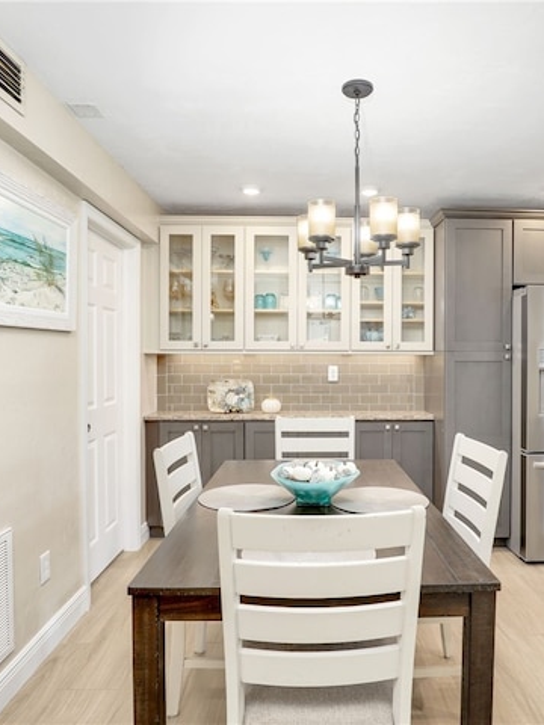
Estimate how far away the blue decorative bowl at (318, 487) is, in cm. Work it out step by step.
Edge pixels: (270, 473), (359, 473)
Physical span: about 31.2 cm
Span in pixels = 359 - 270 = 89 px
Focal length: about 540 px
Distance from the camera = focal length * physical span / span in pixels = 540 * 31.2 / 89 = 189.3 cm
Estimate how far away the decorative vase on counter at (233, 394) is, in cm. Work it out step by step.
Edge pixels: (206, 396), (254, 396)
Physical span: about 37.4 cm
Span in pixels = 254 - 206 = 48 px
Distance from the camera = focal length * physical span / span in pixels = 540 * 37.4 / 48 = 420.8 cm
